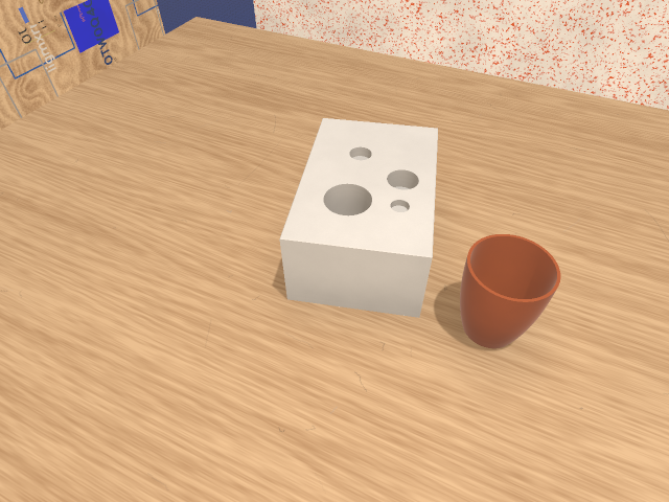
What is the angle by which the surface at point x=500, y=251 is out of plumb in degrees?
2 degrees

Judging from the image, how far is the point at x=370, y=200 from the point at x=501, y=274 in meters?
0.106 meters

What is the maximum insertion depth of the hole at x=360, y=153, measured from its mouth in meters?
0.008 meters

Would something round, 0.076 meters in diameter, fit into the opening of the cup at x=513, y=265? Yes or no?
no

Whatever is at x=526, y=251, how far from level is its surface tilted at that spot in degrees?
89 degrees

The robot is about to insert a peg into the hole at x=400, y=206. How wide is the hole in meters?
0.013 meters

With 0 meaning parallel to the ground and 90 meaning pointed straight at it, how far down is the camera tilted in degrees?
47 degrees

